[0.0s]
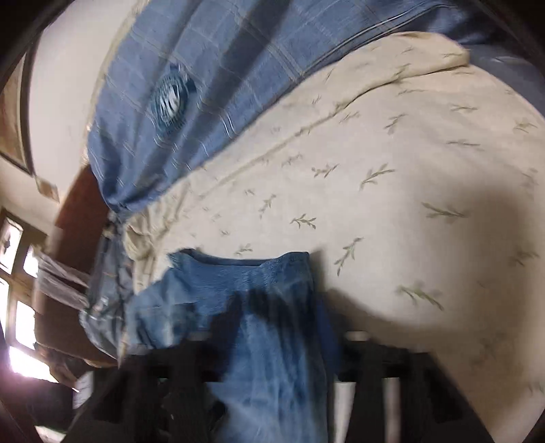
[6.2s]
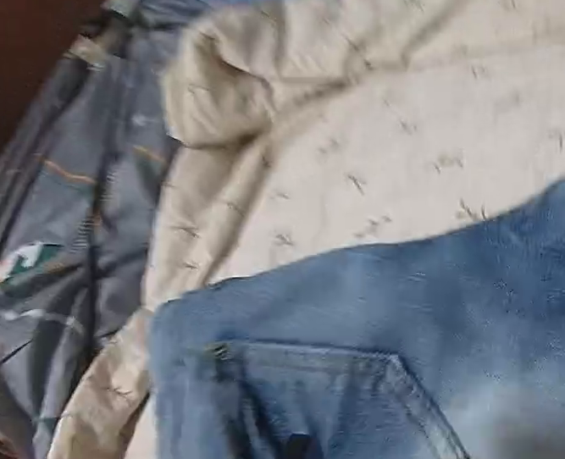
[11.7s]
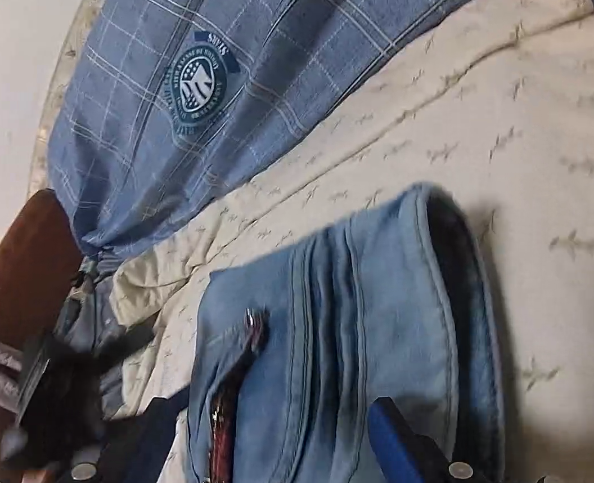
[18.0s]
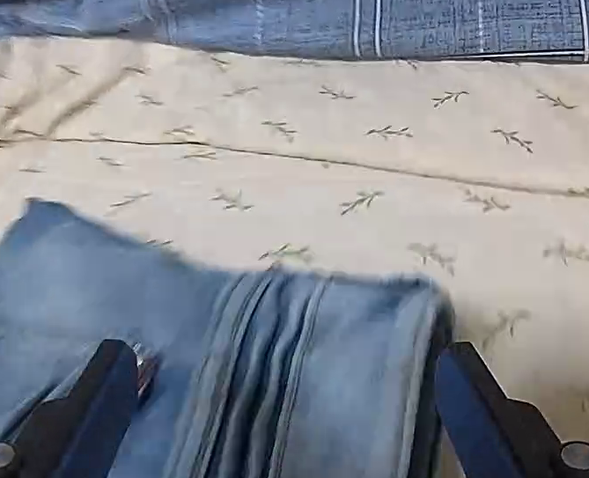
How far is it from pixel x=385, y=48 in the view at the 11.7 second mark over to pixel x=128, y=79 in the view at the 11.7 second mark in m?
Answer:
around 0.417 m
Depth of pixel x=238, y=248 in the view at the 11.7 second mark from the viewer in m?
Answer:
around 0.428 m
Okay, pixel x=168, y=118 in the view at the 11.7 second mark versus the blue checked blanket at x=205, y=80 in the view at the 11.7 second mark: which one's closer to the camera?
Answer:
the blue checked blanket at x=205, y=80 in the view at the 11.7 second mark
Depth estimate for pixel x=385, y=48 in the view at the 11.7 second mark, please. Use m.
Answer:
around 0.344 m
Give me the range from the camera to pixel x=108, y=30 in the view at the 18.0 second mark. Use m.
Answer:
around 0.406 m
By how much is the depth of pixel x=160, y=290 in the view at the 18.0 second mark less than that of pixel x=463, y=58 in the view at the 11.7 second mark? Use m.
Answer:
0.047 m
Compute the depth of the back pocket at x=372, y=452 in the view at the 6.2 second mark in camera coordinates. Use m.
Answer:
around 0.173 m
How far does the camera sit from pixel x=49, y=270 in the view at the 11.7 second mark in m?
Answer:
around 0.943 m
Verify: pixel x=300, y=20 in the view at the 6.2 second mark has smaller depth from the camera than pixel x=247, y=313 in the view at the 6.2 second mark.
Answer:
no
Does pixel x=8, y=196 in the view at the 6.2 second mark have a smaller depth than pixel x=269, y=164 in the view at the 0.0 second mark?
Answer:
no
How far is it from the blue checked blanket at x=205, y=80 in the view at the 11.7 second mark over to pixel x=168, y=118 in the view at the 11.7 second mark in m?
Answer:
around 0.110 m
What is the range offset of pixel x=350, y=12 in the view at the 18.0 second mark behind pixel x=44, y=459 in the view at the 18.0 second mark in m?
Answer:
around 0.282 m
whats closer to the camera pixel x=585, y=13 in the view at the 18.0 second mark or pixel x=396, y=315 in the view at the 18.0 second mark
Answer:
pixel x=396, y=315 in the view at the 18.0 second mark
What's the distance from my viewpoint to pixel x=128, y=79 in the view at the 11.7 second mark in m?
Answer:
around 0.503 m
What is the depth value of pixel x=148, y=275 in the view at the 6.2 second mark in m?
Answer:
around 0.430 m
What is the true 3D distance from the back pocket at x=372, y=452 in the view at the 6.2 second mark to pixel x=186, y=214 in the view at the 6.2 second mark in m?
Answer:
around 0.292 m
